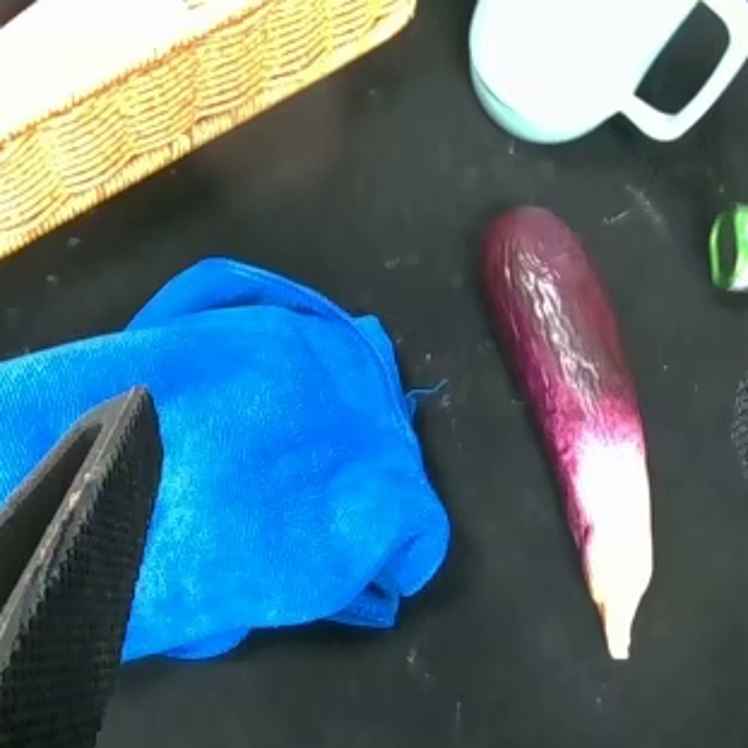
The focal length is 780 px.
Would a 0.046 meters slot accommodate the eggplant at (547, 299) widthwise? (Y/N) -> Y.
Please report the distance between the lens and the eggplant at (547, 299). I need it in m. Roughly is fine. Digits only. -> 0.29
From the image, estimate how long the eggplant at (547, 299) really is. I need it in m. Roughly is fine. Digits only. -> 0.15
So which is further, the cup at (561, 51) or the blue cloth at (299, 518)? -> cup
